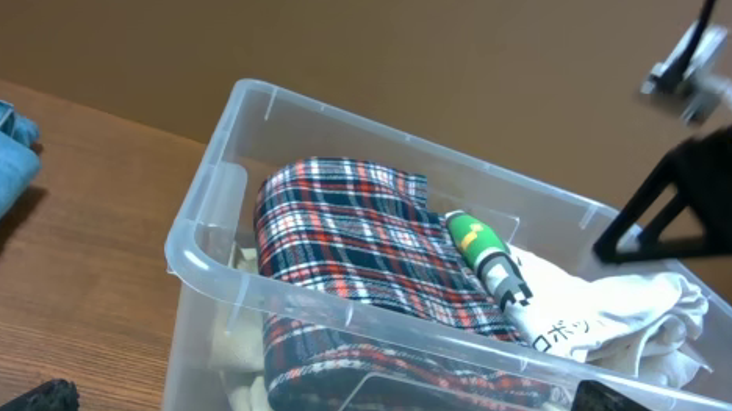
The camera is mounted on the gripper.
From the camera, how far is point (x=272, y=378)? 21.5 centimetres
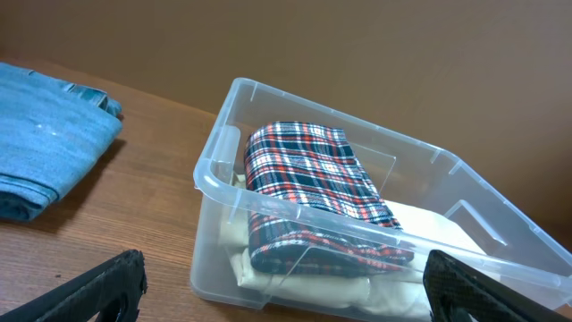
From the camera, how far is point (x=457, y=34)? 54.1 centimetres
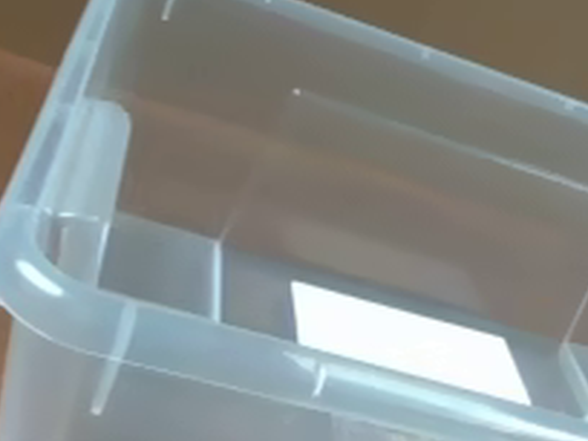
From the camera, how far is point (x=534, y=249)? 49.4 centimetres
